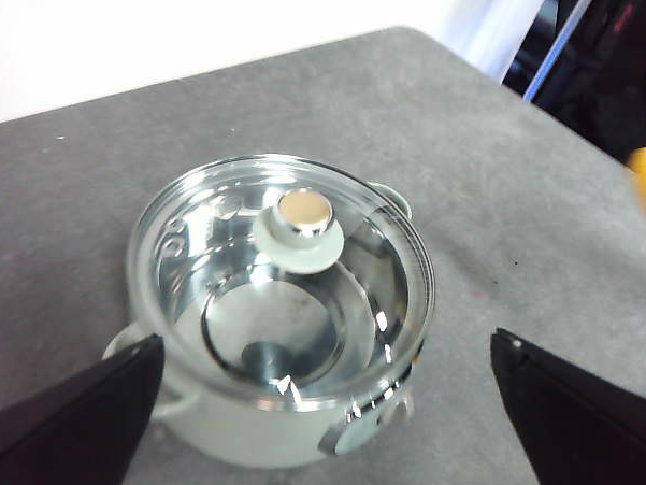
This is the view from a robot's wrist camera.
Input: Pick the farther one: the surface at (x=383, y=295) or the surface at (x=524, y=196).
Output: surface at (x=524, y=196)
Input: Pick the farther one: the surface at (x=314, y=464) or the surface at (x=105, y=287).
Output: surface at (x=105, y=287)
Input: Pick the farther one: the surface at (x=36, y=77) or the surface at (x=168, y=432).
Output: surface at (x=36, y=77)
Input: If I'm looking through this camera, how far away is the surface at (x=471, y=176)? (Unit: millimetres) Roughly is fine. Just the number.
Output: 734
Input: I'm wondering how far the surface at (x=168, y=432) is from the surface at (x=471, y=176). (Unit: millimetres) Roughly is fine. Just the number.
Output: 542
